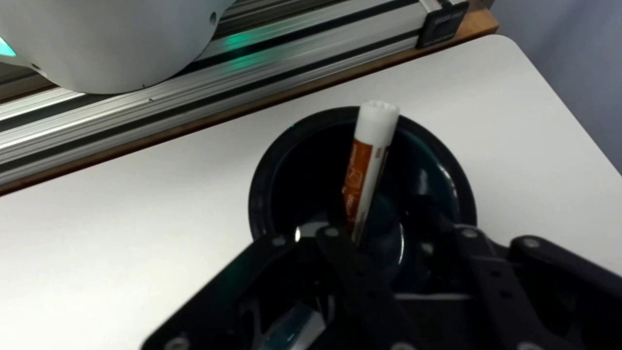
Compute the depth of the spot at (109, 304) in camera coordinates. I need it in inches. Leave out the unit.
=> 9.2
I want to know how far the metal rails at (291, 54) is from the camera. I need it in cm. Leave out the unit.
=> 26.6
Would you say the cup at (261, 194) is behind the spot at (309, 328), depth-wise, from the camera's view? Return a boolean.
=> False
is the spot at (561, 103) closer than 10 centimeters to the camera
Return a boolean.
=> False
